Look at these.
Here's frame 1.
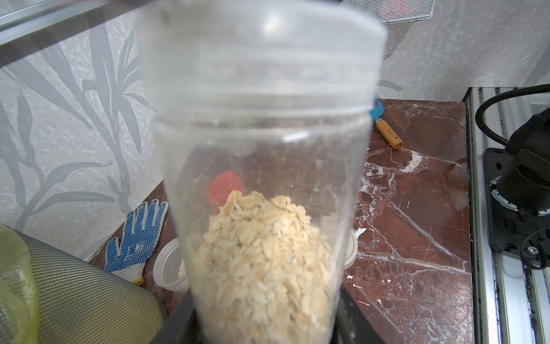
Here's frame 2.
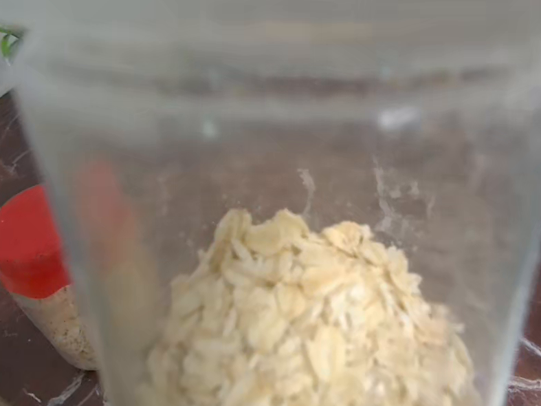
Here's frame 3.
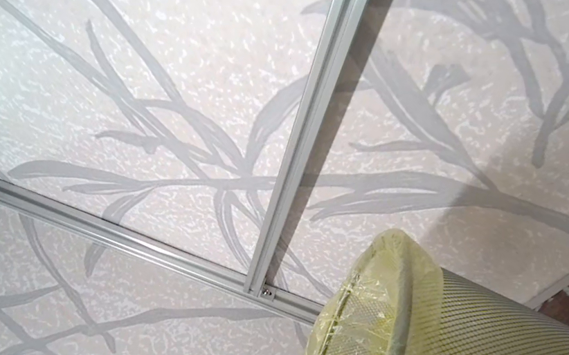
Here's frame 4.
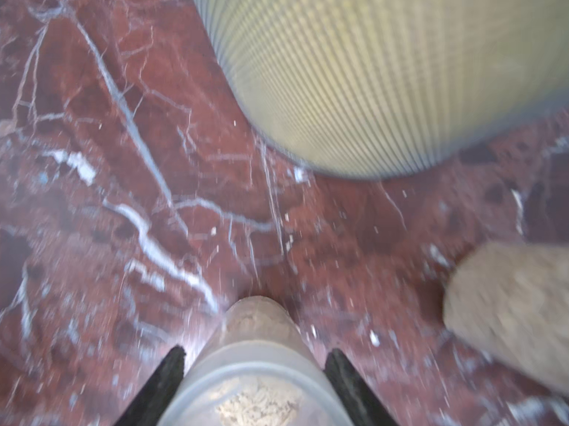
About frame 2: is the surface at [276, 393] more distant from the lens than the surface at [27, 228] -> No.
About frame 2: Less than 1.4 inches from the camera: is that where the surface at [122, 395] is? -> No.
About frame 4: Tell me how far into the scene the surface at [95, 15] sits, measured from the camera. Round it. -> About 8 inches.
